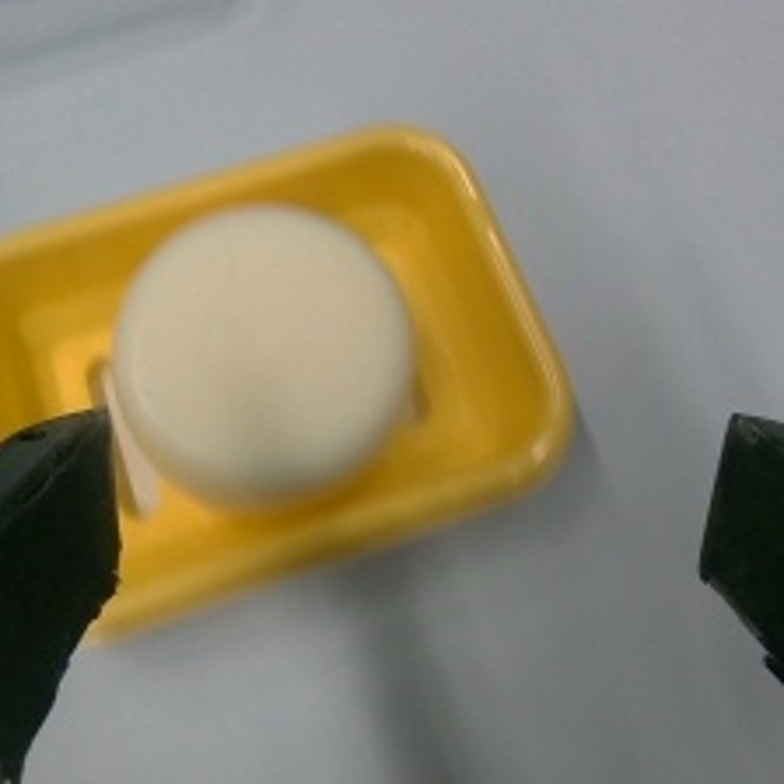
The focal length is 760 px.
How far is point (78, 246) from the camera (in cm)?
17.6
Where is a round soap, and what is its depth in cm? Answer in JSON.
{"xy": [260, 369], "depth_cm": 15.2}
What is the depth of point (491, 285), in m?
0.175
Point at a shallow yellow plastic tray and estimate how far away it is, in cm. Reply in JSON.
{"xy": [33, 292], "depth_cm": 18.1}
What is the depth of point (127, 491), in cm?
18.3
